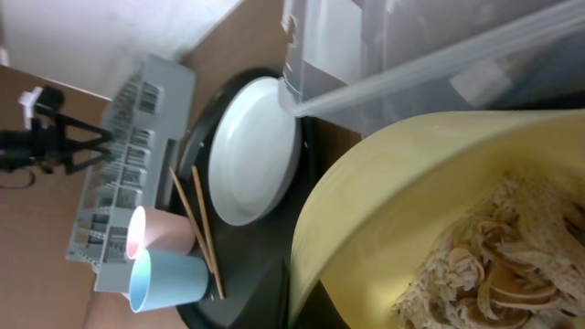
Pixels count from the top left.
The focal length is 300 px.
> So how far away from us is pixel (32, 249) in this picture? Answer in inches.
~35.3 inches
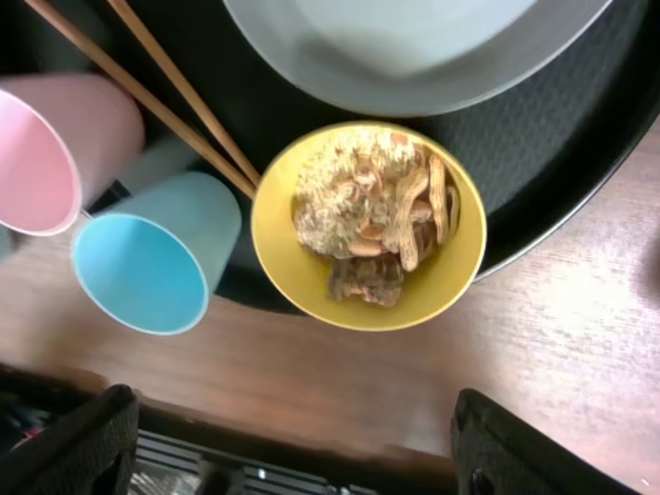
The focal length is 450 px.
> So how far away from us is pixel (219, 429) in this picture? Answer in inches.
~17.0 inches
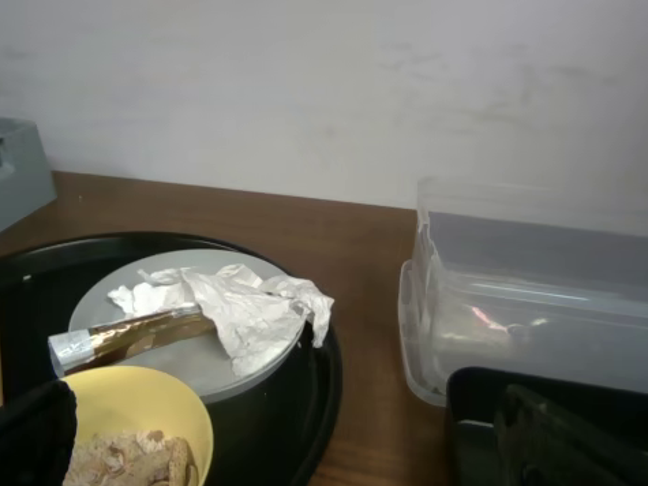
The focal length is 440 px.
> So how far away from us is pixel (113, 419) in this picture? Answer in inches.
~9.8 inches
